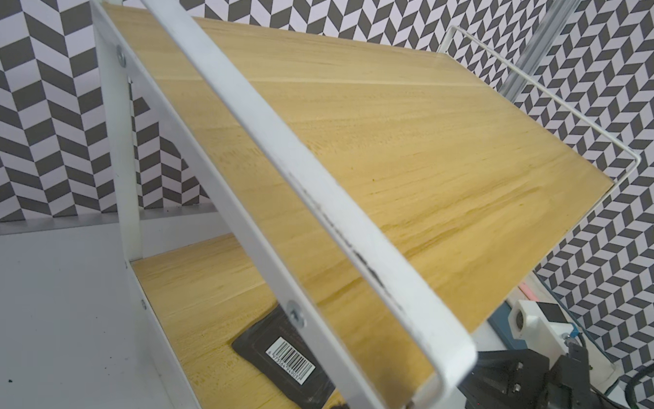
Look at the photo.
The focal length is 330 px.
1. Which has the lower depth value, the spot at (451,381) or the spot at (502,185)? Reply in plain English.
The spot at (451,381) is closer.
2. Estimate the distance that separates the spot at (393,183) and the spot at (451,381). (in mm) Reply in plain English.
I'd say 100 millimeters.
3. For this image, determine the depth of the spot at (129,322). (in mm) Reply in plain English.
Depth: 397 millimeters.
4. Camera-to-spot at (600,405) range, in mm? Reply in plain English.
Roughly 219 millimeters.
5. Which of the spot at (14,129) and the spot at (596,235) is at the front, depth-wise? Reply in plain English.
The spot at (14,129) is closer.
6. The spot at (393,183) — depth, in mm? Reply in plain English.
That's 154 millimeters.
